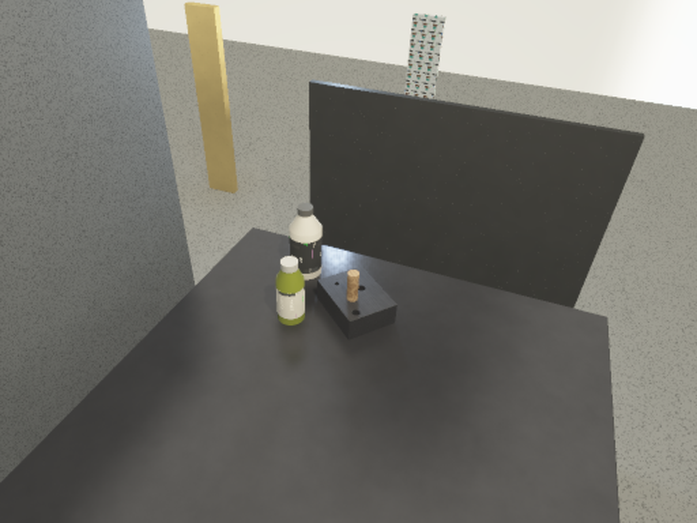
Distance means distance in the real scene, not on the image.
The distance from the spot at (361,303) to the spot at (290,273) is 14 cm.
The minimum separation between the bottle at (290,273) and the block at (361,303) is 4 cm.
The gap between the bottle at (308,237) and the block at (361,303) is 6 cm.
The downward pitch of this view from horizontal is 37 deg.
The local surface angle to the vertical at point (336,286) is 90 deg.
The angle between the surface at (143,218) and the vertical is 0 deg.
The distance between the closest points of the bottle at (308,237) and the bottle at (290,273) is 8 cm.
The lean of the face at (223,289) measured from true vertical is 90 deg.
